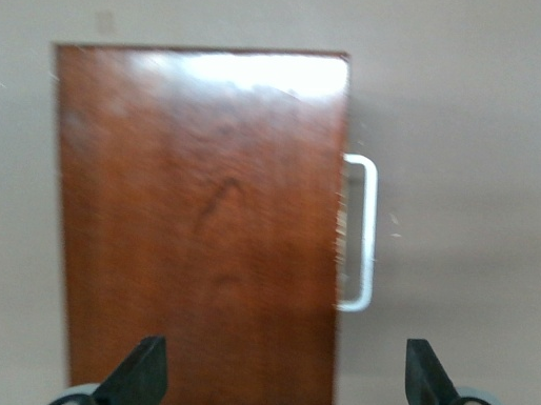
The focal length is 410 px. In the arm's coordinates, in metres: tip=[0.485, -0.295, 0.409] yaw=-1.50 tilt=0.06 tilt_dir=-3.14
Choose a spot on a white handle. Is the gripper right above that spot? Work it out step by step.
White handle: pixel (368, 234)
Where the gripper would land: (302, 229)
Offset right in the picture ≈ 0.087 m
Offset up in the picture ≈ -0.058 m
Picture right, in the arm's axes = (cos(yaw), sin(yaw)) = (cos(-1.50), sin(-1.50)) = (0.071, -0.997)
Picture up, in the arm's axes = (-sin(yaw), cos(yaw)) = (0.997, 0.071)
Move = offset right * picture right + offset up * picture up = 0.087 * (0.071, -0.997) + (-0.058) * (0.997, 0.071) = (-0.052, -0.091) m
Target = tip + move = (0.485, -0.295) + (-0.052, -0.091) = (0.433, -0.386) m
Distance to move = sqrt((-0.052)^2 + (-0.091)^2) = 0.105 m
Lined up (within 0.02 m)? 0.105 >= 0.02, so no
